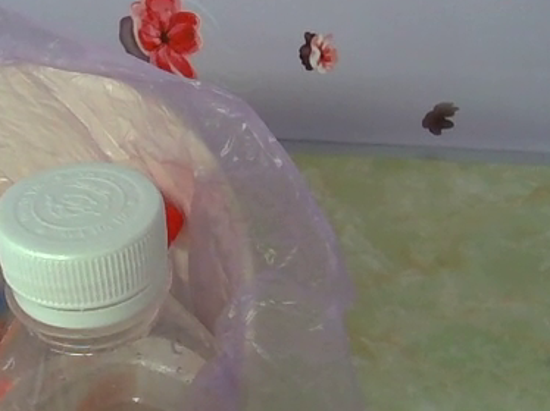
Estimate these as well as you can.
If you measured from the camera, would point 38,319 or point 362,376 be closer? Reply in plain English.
The nearer to the camera, of point 38,319 and point 362,376, is point 38,319.

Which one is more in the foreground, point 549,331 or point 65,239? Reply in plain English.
Comparing how far point 549,331 and point 65,239 are from the camera, the nearer is point 65,239.

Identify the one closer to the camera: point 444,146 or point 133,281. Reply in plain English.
In this photo, of point 444,146 and point 133,281, the one closer to the camera is point 133,281.

